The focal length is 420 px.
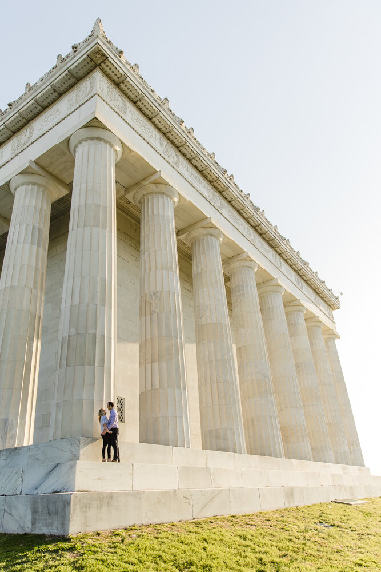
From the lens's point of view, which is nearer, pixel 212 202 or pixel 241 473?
pixel 241 473

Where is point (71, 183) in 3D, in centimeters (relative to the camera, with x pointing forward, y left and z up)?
(2933, 824, 708)

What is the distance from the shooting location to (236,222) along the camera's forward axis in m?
37.9

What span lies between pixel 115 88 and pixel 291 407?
95.2 ft

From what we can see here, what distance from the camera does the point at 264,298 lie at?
42.9 metres

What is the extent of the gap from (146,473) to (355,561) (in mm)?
7478

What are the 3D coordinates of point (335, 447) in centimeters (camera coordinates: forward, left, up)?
(4575, -1556, -1731)

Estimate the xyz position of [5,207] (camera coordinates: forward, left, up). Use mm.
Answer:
(29750, 12916, 5498)

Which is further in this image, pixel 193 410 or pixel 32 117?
pixel 193 410

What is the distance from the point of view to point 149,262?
25.6 meters

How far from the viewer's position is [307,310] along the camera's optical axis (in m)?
49.9

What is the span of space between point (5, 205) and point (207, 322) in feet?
53.1

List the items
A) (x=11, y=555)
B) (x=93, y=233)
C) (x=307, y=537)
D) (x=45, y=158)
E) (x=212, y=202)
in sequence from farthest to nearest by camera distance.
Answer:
(x=212, y=202)
(x=45, y=158)
(x=93, y=233)
(x=307, y=537)
(x=11, y=555)

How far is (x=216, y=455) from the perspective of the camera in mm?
21703

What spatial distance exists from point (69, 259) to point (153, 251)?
625 cm

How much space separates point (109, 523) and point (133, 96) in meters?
24.2

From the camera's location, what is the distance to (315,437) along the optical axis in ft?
136

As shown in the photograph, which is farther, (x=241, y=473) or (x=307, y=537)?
(x=241, y=473)

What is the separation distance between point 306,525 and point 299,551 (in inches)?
167

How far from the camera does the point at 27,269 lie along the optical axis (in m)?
23.5

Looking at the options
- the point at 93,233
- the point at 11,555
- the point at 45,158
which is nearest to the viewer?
the point at 11,555

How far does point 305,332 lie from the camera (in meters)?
46.9

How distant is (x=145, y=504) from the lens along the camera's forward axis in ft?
46.3
